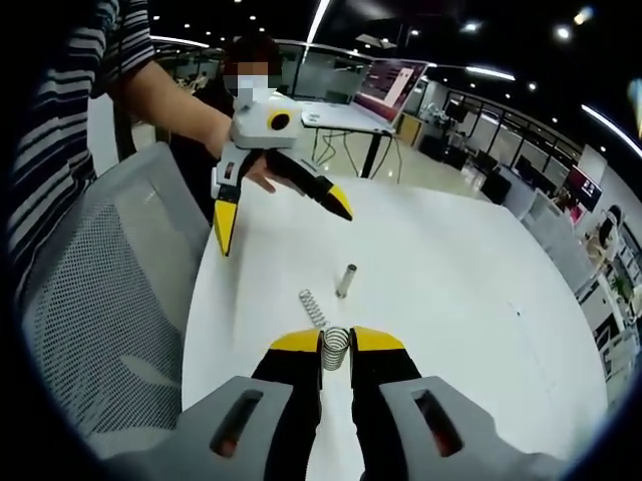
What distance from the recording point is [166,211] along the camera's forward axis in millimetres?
227

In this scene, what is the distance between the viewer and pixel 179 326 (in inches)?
8.00

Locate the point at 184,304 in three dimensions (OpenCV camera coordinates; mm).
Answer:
(-195, 91, 226)

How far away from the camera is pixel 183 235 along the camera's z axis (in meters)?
0.258

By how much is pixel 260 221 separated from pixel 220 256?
103mm

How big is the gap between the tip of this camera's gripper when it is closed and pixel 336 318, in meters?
0.135

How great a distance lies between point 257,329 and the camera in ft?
0.721

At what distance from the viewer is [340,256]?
1.116ft

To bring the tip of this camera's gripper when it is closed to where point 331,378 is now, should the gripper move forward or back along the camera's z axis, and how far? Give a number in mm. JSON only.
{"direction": "forward", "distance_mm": 67}

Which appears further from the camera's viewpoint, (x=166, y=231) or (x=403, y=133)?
(x=403, y=133)

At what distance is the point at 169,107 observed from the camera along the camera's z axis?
0.188m

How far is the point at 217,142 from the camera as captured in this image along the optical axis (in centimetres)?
22.2

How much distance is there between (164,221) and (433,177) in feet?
12.957

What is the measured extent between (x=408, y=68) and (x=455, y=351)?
2.286 feet

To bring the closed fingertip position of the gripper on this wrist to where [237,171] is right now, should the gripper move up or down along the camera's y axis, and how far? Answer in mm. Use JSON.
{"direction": "up", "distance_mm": 128}

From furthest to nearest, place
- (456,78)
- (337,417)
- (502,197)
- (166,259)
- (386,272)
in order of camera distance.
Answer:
(456,78), (502,197), (386,272), (166,259), (337,417)

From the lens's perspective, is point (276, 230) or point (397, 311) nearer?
point (397, 311)

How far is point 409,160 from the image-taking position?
378.0 cm

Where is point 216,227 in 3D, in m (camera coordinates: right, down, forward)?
(-0.099, -0.008, 0.168)

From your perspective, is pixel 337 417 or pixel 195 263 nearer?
pixel 337 417

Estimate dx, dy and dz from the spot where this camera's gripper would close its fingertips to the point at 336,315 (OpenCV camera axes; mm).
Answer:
(5, 38, 131)

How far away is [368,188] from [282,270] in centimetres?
35.4

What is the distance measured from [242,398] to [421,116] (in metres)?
5.641

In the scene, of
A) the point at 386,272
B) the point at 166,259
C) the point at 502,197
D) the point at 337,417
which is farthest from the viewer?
the point at 502,197

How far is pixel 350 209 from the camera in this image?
0.267 m

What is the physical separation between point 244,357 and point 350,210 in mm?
216

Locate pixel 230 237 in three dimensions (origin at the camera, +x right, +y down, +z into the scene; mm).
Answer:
(-84, 1, 167)
